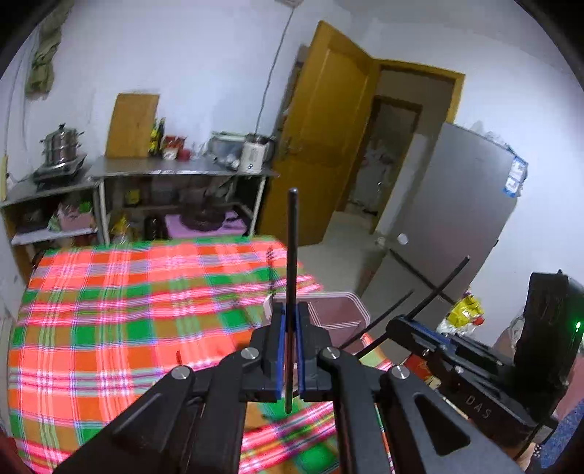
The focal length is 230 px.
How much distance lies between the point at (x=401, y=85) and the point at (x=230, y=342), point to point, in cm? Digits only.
344.5
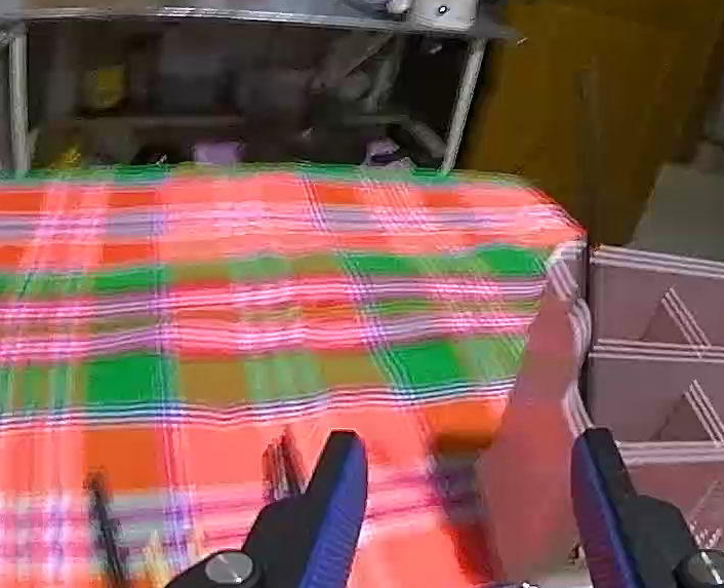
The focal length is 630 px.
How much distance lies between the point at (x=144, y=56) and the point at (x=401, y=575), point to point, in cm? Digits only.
142.2
